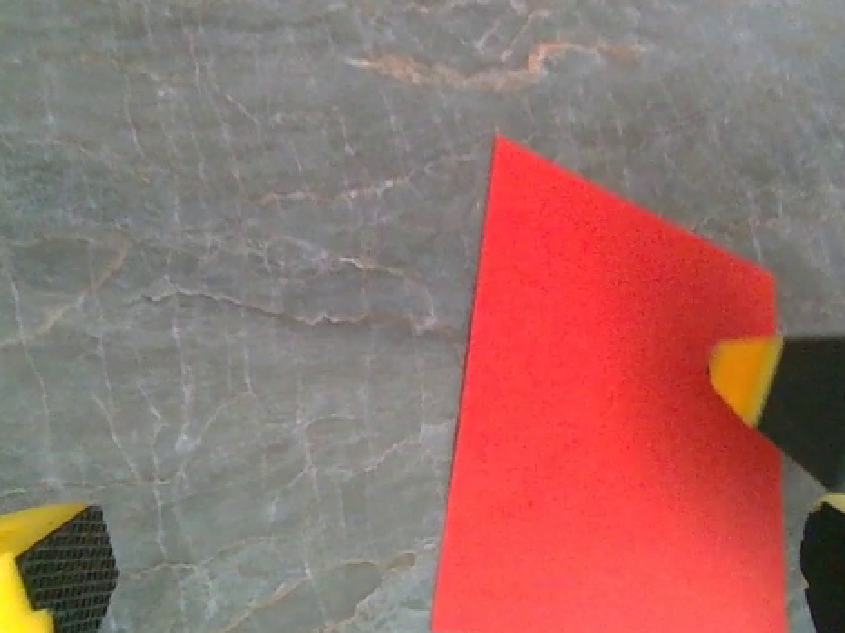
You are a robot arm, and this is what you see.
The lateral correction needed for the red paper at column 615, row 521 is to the right.
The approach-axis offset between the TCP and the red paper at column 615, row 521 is 143 mm.
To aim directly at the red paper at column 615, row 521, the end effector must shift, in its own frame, down.
